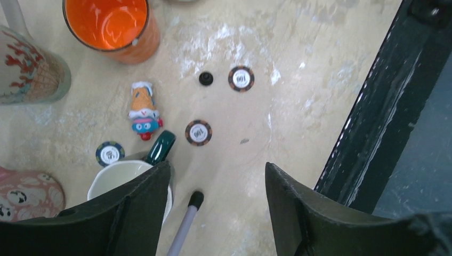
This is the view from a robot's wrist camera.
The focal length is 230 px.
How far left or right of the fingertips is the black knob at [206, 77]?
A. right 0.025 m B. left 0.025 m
B
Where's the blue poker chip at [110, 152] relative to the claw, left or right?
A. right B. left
B
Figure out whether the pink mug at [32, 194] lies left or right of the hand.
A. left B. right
A
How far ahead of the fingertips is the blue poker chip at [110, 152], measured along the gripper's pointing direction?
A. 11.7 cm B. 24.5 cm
A
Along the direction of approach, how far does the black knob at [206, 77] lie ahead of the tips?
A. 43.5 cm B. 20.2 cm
B
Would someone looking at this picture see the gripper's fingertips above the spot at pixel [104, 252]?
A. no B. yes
B
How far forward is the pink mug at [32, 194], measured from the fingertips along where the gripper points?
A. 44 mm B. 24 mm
A
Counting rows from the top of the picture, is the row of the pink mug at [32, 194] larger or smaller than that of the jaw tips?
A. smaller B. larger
B
